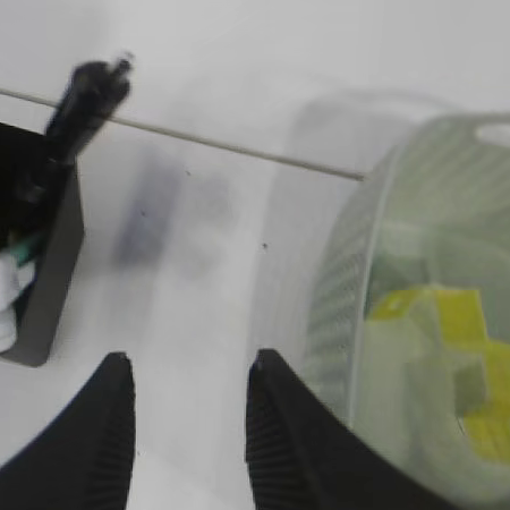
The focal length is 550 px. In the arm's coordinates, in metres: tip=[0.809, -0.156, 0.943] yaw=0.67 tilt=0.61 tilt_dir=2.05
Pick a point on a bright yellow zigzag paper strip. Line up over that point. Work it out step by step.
Bright yellow zigzag paper strip: pixel (461, 317)
Going straight down, the gripper lands at: (142, 355)
Error right in the picture ≈ 0.154 m
Error up in the picture ≈ 0.017 m
Picture right, in the arm's axes = (cos(yaw), sin(yaw)) = (cos(0.67), sin(0.67)) = (0.784, 0.621)
Picture up, in the arm's axes = (-sin(yaw), cos(yaw)) = (-0.621, 0.784)
Move = error right × picture right + error up × picture up = 0.154 × (0.784, 0.621) + 0.017 × (-0.621, 0.784) = (0.110, 0.109) m
New position = tip + move = (0.809, -0.156) + (0.110, 0.109) = (0.919, -0.047) m
Distance to move = √(0.110² + 0.109²) = 0.155 m
Lined up to begin with (within 0.02 m)? 0.155 ≥ 0.02, so no
